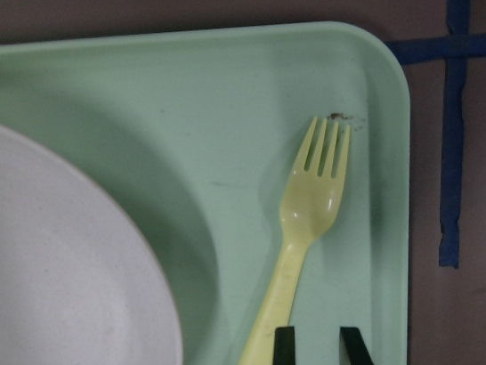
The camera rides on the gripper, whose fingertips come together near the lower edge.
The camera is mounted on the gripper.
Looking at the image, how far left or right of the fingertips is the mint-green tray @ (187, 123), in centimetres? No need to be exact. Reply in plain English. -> Lining my fingers up with the mint-green tray @ (187, 123) takes a sideways move of 5 cm left.
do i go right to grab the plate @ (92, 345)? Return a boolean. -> False
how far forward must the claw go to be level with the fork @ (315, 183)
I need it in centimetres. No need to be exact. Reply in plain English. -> The axial distance from the jaws to the fork @ (315, 183) is 3 cm.
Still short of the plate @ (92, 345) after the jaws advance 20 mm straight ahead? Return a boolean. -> True
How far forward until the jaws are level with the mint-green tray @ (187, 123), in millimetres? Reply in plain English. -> Along where the gripper points, the separation between its tips and the mint-green tray @ (187, 123) is 25 mm.
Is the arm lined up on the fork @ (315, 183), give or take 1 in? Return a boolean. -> False
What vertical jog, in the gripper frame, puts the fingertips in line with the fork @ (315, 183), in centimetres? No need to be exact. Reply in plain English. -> The up/down move of the end effector in its own frame that lines it up with the fork @ (315, 183) is 6 cm up.
